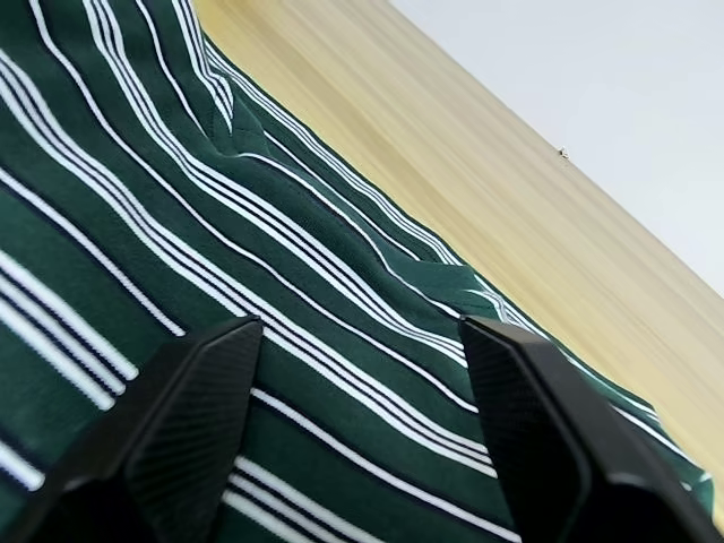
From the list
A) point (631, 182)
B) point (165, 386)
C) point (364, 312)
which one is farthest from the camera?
point (631, 182)

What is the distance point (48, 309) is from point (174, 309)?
0.088ft

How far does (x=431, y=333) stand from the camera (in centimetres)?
14.2

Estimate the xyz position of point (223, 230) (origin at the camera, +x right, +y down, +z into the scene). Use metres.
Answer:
(-0.050, -0.022, 0.122)

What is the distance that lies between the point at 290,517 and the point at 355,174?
0.551 ft

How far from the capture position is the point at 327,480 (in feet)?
0.298

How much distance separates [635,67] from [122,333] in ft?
1.847

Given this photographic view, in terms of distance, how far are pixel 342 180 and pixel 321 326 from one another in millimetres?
99

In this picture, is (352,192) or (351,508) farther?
(352,192)

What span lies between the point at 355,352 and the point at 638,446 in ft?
0.258

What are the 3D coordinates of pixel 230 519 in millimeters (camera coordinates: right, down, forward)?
(-30, 52, 78)

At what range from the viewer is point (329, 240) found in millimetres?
142

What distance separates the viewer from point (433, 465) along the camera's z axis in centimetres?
10.8

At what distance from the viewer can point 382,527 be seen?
9.1 centimetres

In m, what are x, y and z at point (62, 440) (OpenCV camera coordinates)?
(-0.064, 0.032, 0.072)

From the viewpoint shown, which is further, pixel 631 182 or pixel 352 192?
pixel 631 182

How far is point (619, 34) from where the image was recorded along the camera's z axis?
39.7 cm

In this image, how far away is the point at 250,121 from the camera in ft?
0.564

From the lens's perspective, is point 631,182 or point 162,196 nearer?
point 162,196

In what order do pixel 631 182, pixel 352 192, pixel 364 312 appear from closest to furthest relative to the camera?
pixel 364 312
pixel 352 192
pixel 631 182

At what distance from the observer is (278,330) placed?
11.0 cm

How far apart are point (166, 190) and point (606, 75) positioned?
1.726 feet

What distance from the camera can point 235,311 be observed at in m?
0.106
